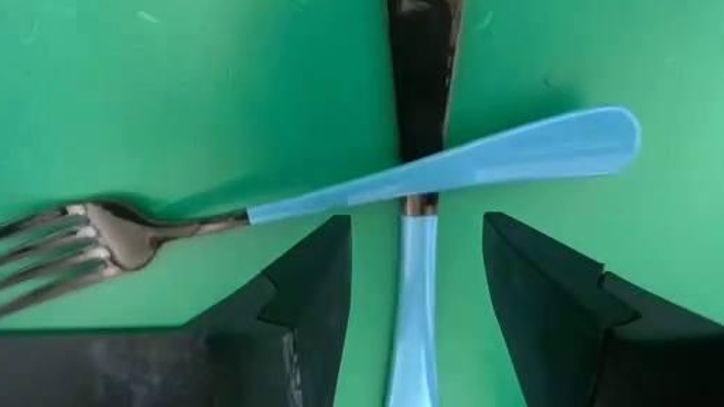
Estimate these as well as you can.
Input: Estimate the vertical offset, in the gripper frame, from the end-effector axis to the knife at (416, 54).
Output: 4.1 centimetres up
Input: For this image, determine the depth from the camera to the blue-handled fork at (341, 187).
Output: 11.9 centimetres
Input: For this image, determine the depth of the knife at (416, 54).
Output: 11.0 centimetres
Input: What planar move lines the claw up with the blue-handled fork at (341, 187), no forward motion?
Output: 1.9 centimetres left; 0.8 centimetres up
